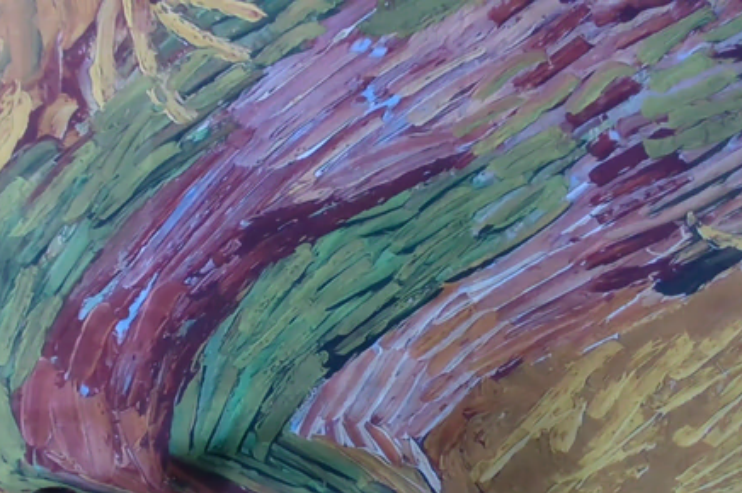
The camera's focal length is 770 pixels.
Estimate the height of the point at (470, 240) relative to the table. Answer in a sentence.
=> It's 0 mm up.
